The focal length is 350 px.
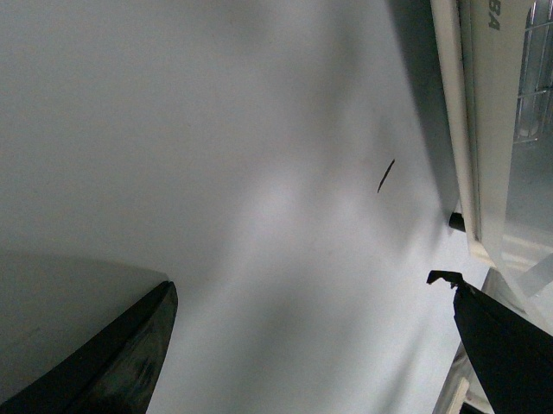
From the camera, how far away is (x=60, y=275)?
78mm

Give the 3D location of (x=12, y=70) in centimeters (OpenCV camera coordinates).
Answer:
(-4.8, -2.6, 6.2)

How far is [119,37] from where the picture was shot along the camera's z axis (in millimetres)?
73

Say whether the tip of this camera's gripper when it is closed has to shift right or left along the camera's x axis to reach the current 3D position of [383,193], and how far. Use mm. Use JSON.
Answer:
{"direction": "right", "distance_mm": 54}

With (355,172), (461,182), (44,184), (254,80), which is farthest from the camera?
(461,182)

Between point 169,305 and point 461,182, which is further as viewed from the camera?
point 461,182

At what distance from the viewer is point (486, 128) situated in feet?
0.59

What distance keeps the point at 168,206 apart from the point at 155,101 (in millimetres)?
27

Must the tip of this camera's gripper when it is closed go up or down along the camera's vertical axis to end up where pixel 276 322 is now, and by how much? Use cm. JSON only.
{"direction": "down", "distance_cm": 2.6}

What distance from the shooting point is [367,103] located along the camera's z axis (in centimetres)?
15.8

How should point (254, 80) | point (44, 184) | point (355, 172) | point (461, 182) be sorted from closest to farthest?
1. point (44, 184)
2. point (254, 80)
3. point (355, 172)
4. point (461, 182)

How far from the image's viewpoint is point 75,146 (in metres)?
0.07

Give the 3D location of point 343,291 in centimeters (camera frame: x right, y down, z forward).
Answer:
(3.9, 4.6, 19.9)

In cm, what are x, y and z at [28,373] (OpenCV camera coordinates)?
(-5.6, 3.7, 7.7)

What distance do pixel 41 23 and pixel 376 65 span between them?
13.1cm

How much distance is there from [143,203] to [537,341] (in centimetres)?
9.5

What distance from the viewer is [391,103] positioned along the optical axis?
178mm

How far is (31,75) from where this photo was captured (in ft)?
0.21

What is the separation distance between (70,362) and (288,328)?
106mm

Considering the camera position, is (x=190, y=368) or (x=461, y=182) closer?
(x=190, y=368)

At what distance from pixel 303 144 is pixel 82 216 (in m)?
0.08

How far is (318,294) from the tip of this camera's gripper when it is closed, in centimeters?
7.7

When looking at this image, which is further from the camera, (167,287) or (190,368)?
(190,368)

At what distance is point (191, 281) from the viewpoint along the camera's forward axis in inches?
4.16

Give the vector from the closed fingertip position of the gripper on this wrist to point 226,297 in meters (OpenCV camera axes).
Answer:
(-0.026, 0.009, 0.018)

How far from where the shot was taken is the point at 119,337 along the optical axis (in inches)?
2.85

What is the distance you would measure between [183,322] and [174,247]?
0.03 metres
